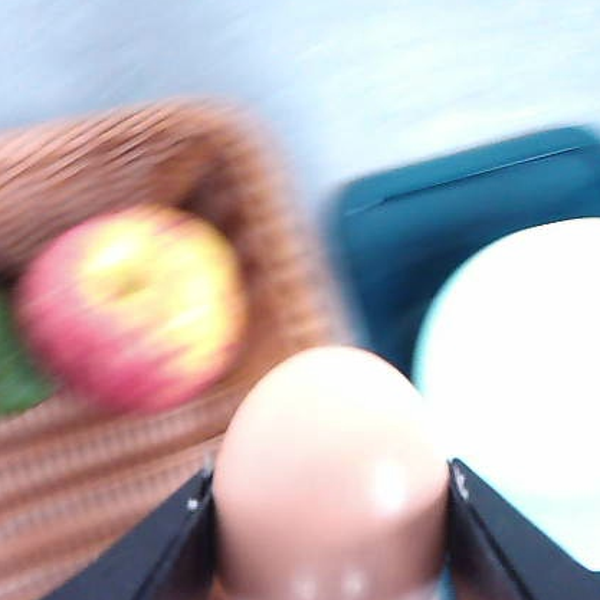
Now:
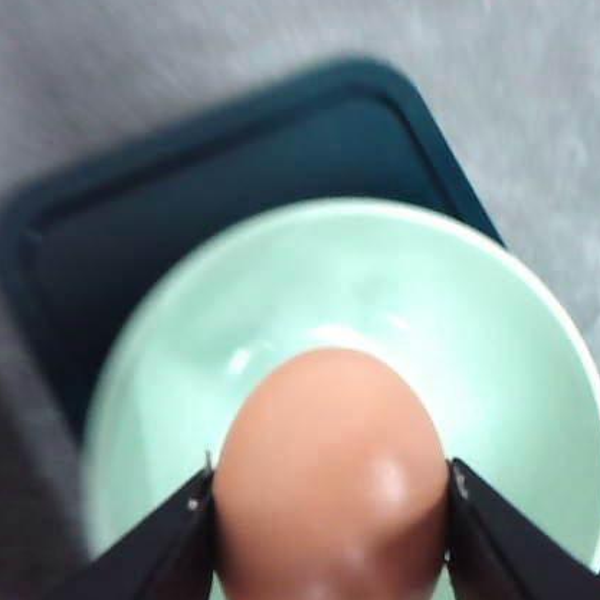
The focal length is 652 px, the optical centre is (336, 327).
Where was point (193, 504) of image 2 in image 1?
on the gripper
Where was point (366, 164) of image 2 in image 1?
[568, 208]
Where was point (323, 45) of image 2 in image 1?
[545, 121]
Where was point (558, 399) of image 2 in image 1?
out of view
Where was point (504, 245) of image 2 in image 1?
out of view
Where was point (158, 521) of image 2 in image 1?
on the gripper
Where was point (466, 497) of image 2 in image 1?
on the gripper
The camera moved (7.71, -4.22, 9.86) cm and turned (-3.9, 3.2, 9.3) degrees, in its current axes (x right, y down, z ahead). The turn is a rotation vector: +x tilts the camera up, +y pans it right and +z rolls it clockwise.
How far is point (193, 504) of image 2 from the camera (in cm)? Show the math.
Same point in image 1: it moves with the camera, so can't triangulate
Depth ≈ 10.9 cm
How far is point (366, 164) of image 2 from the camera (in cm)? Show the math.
Same point in image 1: (568, 208)
Lens distortion: small
With the camera's turn undone = (568, 208) rotated by (3.9, -3.2, -9.3) degrees = (506, 131)
Disparity in x = 506 − 366 = 140 px
Pixels from centre = 506 − 336 = 170 px
Depth = (focal length × move right − pixels from centre × move ahead) ÷ disparity = (652 × 7.71 − 170 × 9.86) ÷ 140 = (5026.92 − 1676.2) ÷ 140 = 3350.72 ÷ 140 = 23.9 cm
